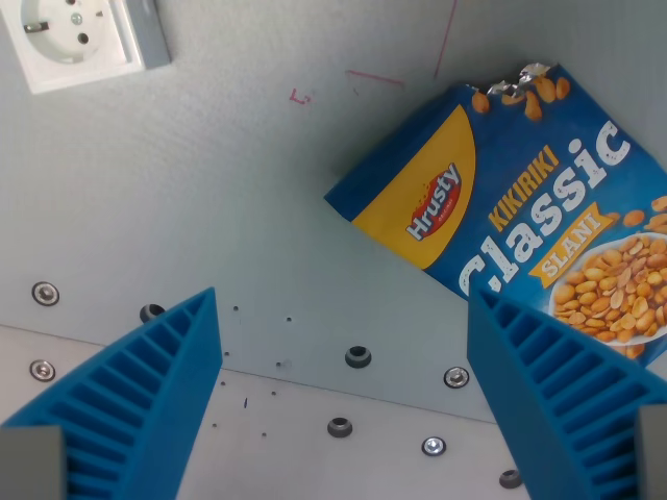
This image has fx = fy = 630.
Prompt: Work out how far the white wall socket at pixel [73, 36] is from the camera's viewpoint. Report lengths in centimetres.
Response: 32.5

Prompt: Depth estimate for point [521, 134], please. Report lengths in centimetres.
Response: 34.6

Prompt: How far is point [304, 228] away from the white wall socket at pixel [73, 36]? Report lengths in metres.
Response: 0.167

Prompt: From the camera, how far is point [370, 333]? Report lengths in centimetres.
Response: 43.8

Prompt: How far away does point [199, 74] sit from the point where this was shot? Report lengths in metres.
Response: 0.364

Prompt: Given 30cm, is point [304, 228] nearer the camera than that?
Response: No.

